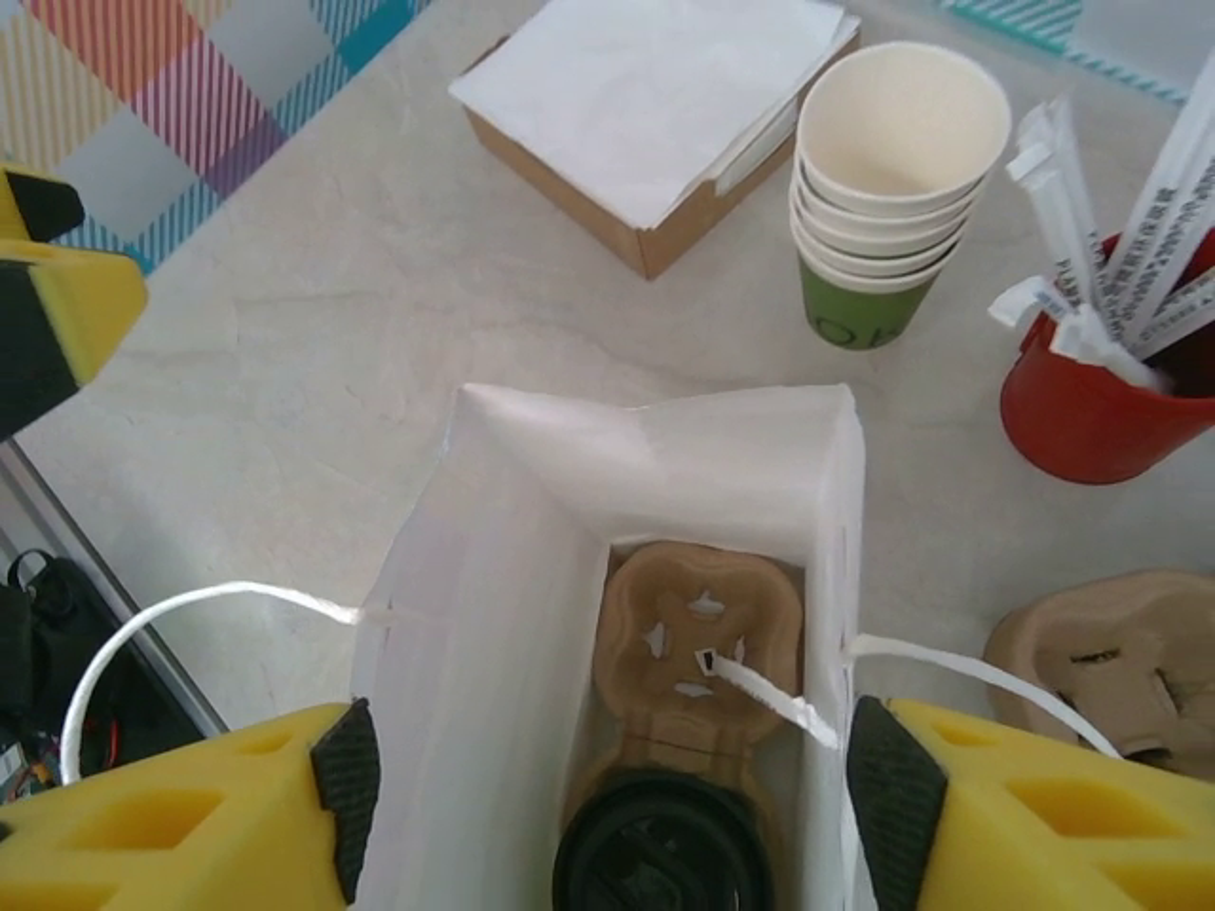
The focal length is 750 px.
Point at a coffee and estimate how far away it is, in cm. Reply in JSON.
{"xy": [665, 866], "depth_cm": 29.0}
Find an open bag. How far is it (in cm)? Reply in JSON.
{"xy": [646, 456], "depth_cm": 24.1}
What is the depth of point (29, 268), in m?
0.187
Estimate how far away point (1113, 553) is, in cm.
40.9
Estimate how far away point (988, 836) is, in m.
0.061
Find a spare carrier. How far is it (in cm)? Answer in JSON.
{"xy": [1103, 667], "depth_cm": 35.0}
